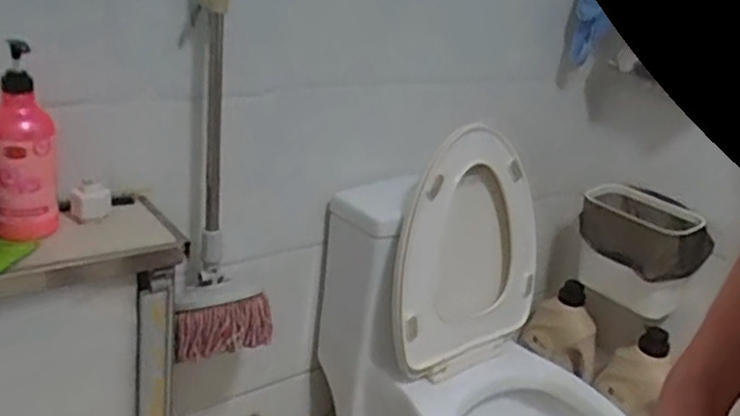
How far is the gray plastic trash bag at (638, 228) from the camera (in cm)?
143.4
